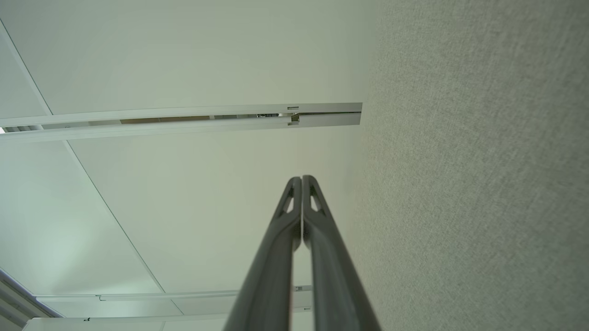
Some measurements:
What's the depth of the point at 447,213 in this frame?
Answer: Around 18.8 cm.
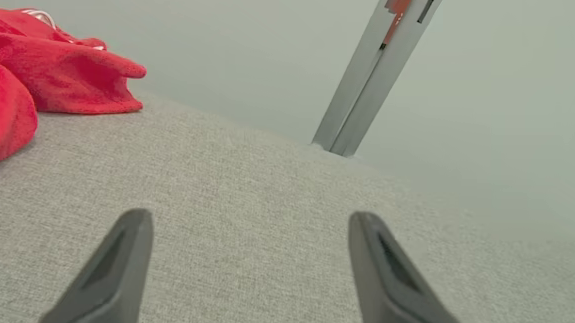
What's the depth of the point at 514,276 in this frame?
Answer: Around 39.5 cm.
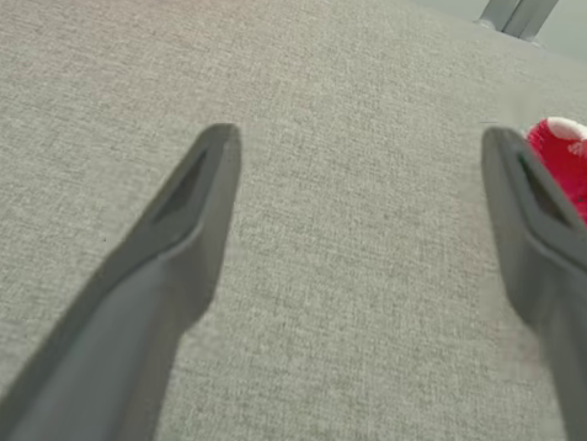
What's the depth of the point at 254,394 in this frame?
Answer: Around 18.2 cm.
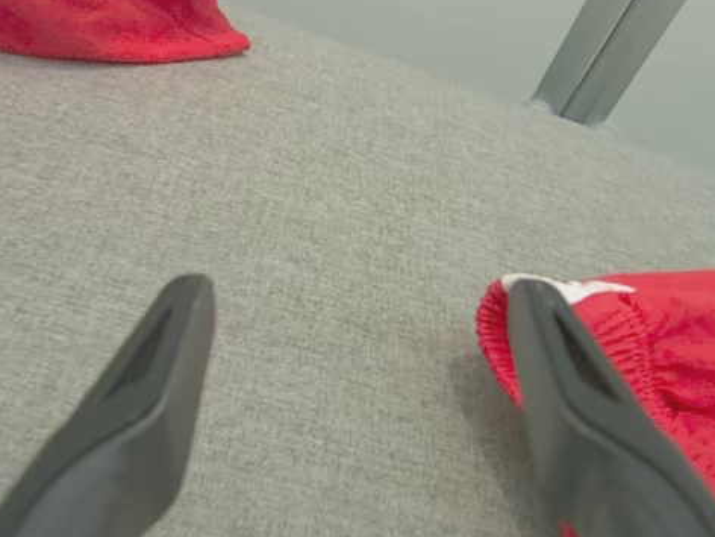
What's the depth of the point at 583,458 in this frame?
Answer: Around 8.1 cm.
